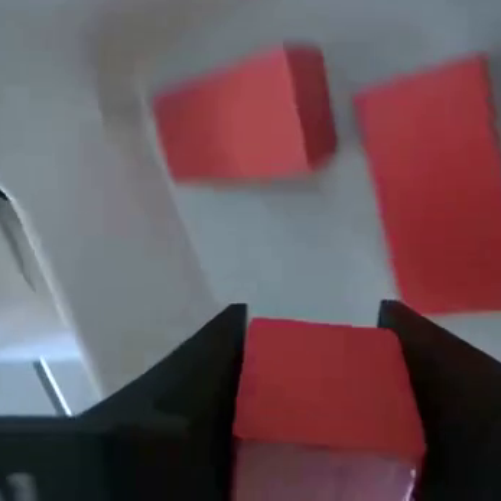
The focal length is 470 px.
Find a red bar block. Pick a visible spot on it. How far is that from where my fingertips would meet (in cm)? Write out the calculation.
Where the fingertips would meet: at (311, 324), depth ≈ 10.9 cm
Red bar block: at (425, 113), depth ≈ 11.7 cm
Ahead = object depth − fingertip depth = 11.7 − 10.9 = 0.8 cm
Right of the fingertips ≈ 2.9 cm
Down from the fingertips ≈ -5.2 cm
Distance = √(ahead² + right² + down²) = √(0.8² + 2.9² + (-5.2)²) = 6.0 cm
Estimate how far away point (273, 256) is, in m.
0.161
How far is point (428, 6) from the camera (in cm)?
11.9
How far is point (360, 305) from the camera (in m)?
0.152
